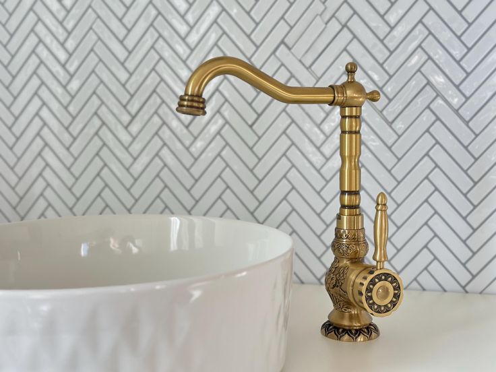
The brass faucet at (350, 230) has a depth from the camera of 1.001 m.
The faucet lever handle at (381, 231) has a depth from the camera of 0.970 m.
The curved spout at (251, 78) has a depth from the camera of 0.963 m.
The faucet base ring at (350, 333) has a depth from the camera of 0.998 m.
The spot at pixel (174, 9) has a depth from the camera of 1.254 m.
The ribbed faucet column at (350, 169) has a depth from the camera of 1.005 m.
